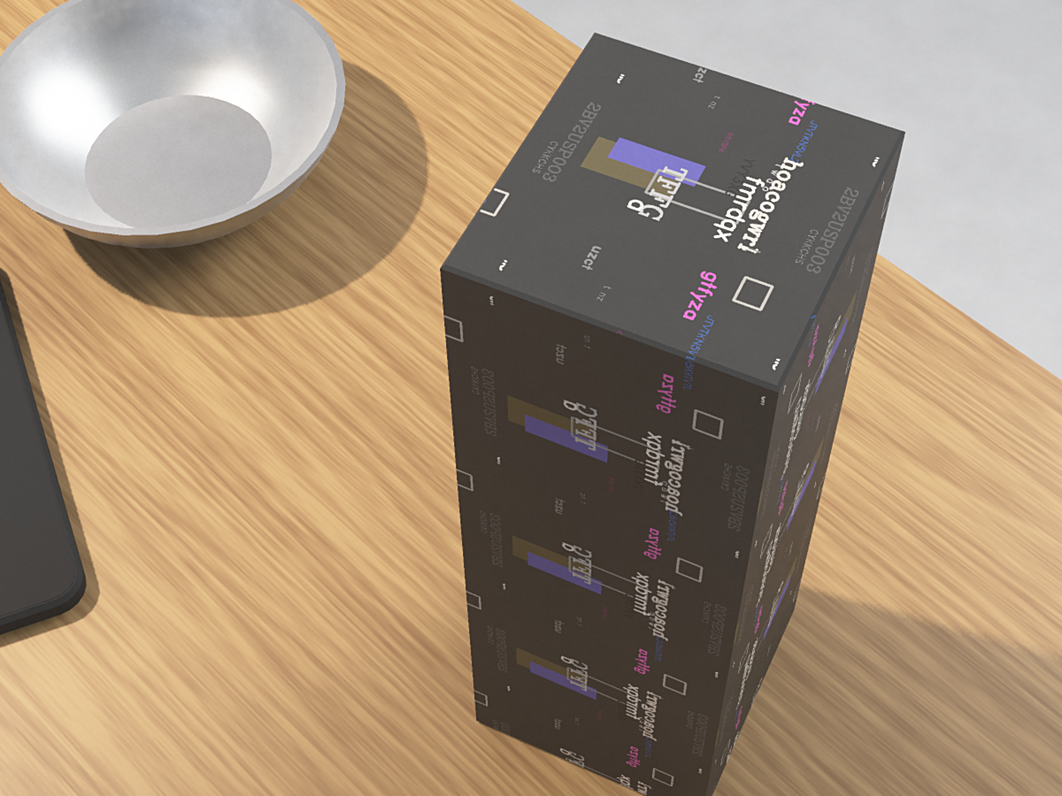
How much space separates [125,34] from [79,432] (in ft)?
0.53

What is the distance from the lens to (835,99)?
1.61 metres

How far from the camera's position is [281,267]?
602 millimetres

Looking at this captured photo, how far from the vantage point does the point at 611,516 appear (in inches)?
15.01

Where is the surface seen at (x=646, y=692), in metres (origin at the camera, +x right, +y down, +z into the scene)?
(0.029, 0.074, 0.439)

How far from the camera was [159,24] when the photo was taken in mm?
641

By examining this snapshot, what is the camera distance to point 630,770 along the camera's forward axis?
48.1 centimetres

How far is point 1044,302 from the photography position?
1.47 meters

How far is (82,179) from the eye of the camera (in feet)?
2.04

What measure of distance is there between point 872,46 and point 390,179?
112.0cm

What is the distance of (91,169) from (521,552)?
28.7 centimetres

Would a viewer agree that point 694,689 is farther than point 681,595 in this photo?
Yes

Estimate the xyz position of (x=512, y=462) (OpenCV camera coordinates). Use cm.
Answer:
(-0.4, 1.4, 38.2)

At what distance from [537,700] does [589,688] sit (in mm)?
25

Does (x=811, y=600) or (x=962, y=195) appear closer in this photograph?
(x=811, y=600)

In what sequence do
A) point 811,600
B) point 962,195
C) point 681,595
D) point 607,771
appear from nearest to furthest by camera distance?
point 681,595
point 607,771
point 811,600
point 962,195

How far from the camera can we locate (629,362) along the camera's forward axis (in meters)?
0.33
